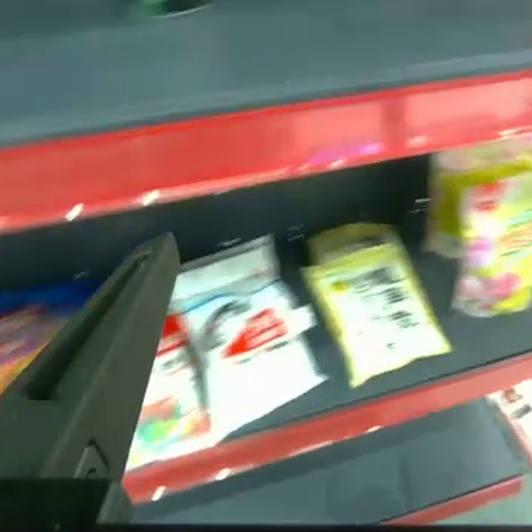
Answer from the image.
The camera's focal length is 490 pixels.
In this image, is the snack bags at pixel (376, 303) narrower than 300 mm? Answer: yes
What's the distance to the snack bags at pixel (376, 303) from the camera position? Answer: Close to 644 mm.
